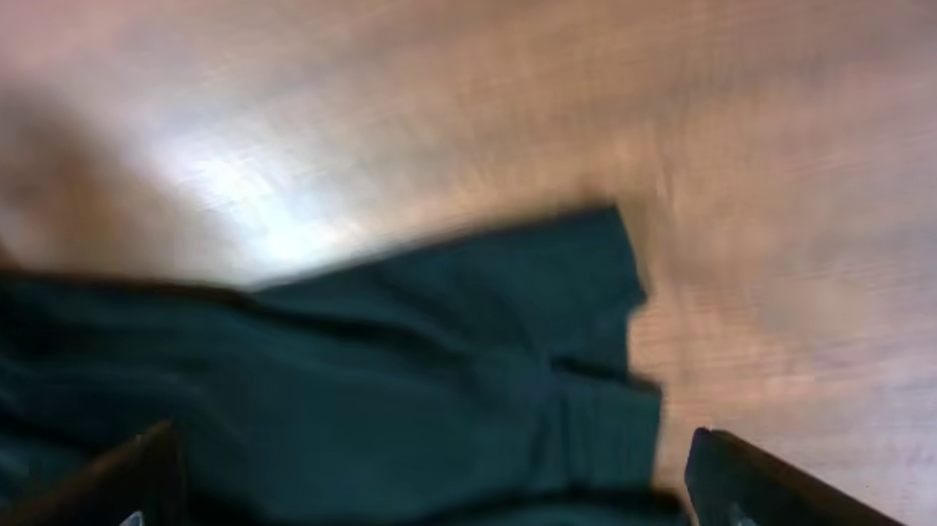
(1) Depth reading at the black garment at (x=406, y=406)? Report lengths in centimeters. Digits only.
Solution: 21.8
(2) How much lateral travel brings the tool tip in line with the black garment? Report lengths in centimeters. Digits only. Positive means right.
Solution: -1.8
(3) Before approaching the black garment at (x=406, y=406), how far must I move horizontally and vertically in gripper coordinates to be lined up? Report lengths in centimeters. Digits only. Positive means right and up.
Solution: -1.8, -7.5
